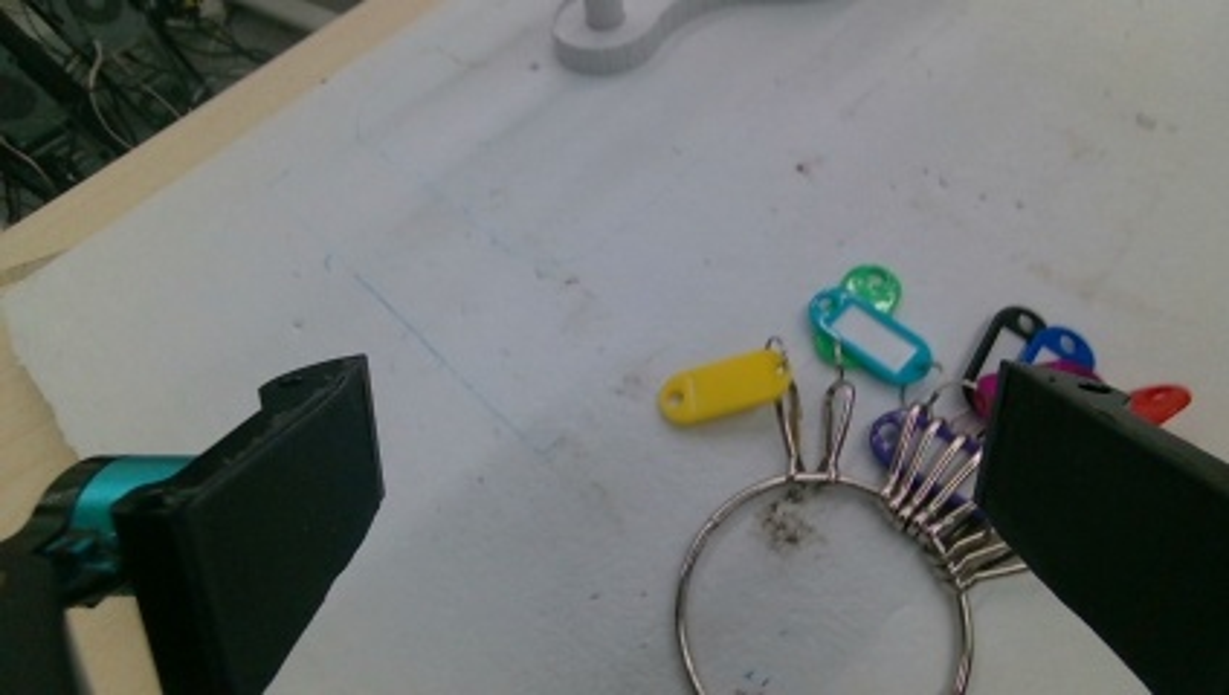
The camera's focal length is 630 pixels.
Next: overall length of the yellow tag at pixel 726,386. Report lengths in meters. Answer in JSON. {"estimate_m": 0.048}
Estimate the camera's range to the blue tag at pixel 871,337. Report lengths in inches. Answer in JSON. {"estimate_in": 9.1}
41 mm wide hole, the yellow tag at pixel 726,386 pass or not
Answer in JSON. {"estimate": true}
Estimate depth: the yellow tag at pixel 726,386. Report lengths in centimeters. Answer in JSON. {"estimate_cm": 22.6}
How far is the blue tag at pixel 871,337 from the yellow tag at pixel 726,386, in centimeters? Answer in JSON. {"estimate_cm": 5.8}
